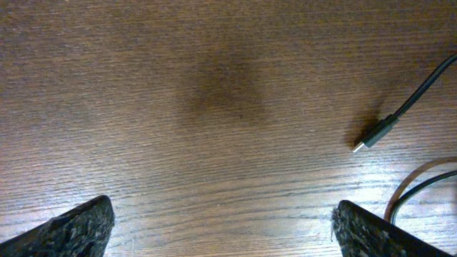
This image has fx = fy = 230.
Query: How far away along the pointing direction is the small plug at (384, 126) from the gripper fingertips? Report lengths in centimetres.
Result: Close to 4.5 centimetres.
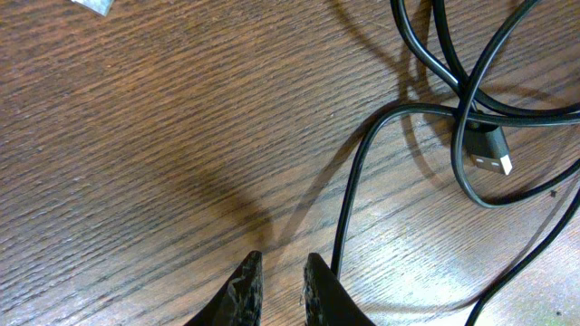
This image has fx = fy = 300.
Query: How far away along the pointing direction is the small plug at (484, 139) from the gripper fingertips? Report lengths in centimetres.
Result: Close to 3.6 centimetres.
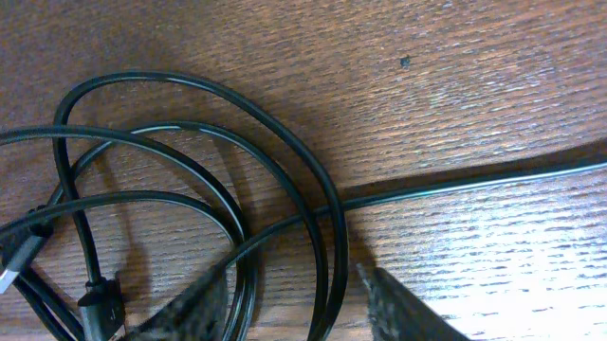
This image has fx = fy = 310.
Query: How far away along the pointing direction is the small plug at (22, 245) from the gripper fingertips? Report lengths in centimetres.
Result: Close to 1.7 centimetres.
